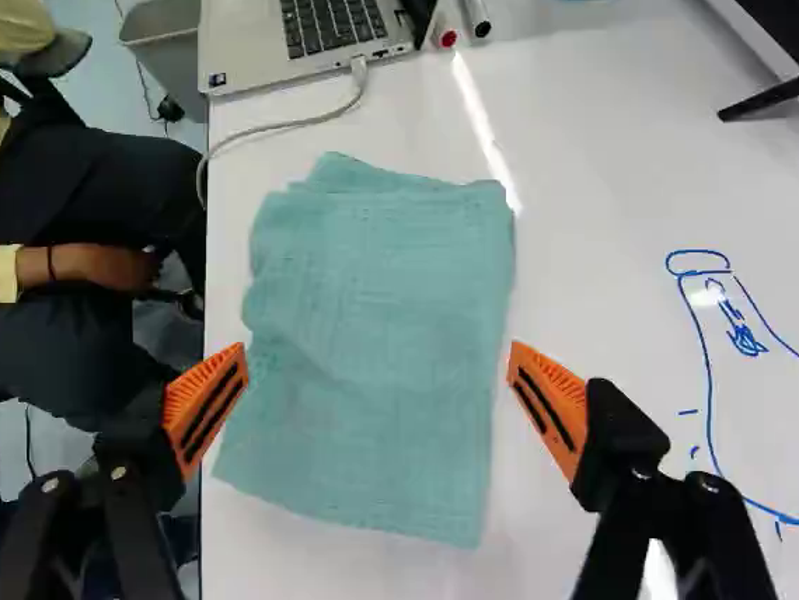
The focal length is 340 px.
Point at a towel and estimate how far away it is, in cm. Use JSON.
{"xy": [374, 332], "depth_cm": 21.4}
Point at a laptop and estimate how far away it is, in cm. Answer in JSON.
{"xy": [240, 20], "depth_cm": 37.2}
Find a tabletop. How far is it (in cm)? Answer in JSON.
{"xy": [585, 208], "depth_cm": 25.5}
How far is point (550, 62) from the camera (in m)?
0.319
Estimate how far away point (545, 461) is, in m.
0.191
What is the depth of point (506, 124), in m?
0.294
